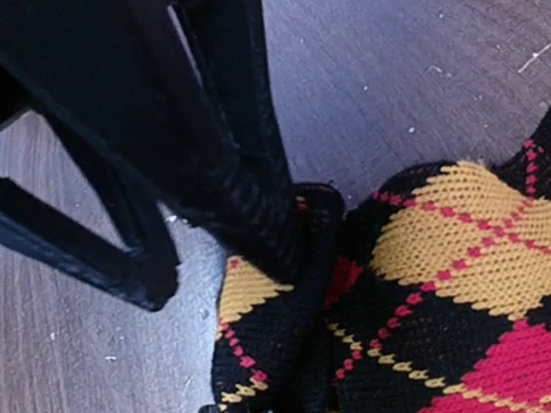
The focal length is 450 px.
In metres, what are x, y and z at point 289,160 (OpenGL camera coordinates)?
(0.004, 0.013, -0.132)

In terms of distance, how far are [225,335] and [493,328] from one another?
0.176 feet

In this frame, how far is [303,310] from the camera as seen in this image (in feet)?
0.30

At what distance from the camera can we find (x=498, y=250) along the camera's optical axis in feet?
0.26

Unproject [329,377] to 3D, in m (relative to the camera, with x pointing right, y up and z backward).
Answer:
(0.012, -0.037, -0.092)

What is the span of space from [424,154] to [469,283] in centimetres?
4.5

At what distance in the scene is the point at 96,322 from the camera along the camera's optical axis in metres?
0.14

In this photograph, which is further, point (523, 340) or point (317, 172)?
point (317, 172)

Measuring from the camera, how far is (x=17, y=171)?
21.4 centimetres

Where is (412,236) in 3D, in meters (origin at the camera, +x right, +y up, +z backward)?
(0.026, -0.006, -0.083)

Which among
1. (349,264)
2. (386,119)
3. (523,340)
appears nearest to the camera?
(523,340)

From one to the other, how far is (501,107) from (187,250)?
9.9cm

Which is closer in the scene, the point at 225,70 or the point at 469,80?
the point at 225,70

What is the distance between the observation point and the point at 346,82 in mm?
135

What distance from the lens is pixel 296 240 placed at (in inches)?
3.70

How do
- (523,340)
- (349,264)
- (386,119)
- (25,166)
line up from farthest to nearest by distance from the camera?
(25,166) → (386,119) → (349,264) → (523,340)

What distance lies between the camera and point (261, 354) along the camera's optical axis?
87 millimetres

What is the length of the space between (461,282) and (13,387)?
0.524 ft

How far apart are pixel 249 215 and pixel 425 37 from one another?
90 millimetres

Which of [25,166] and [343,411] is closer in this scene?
[343,411]

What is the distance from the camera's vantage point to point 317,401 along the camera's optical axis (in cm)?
9.0

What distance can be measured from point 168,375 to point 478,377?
0.269 ft

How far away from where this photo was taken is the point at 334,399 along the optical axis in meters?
0.09
